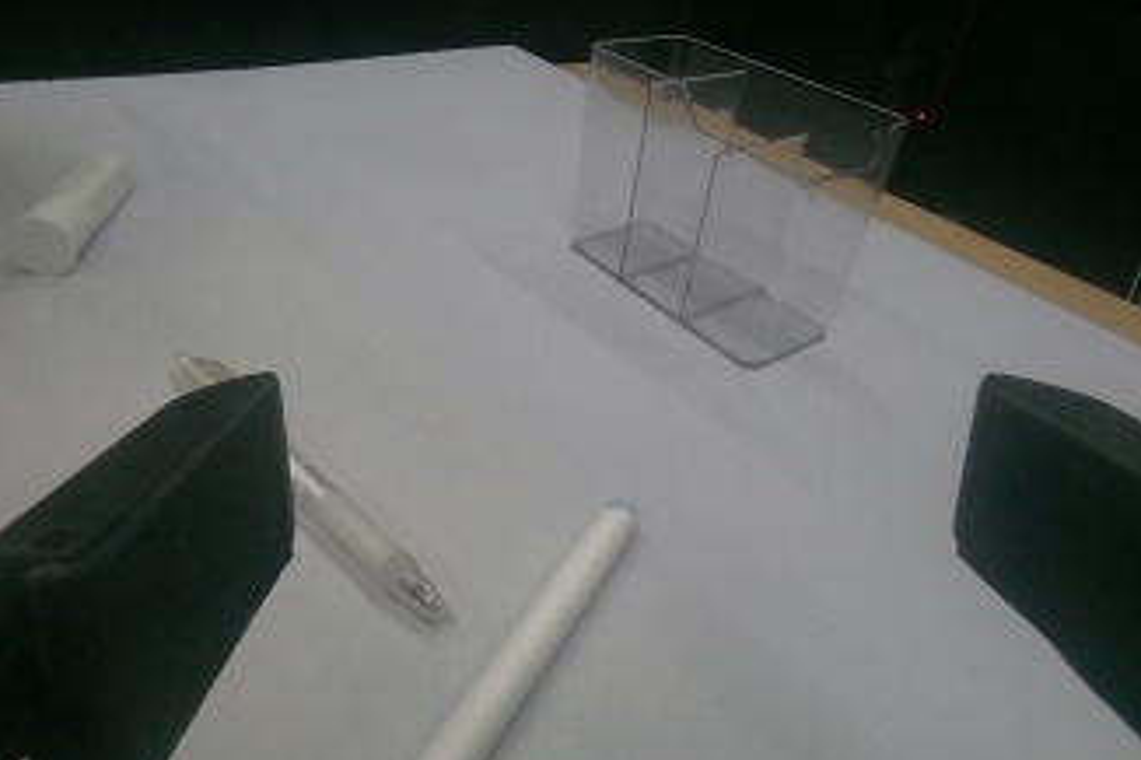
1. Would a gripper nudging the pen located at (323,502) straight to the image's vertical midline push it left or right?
right
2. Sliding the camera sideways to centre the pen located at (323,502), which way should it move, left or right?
left
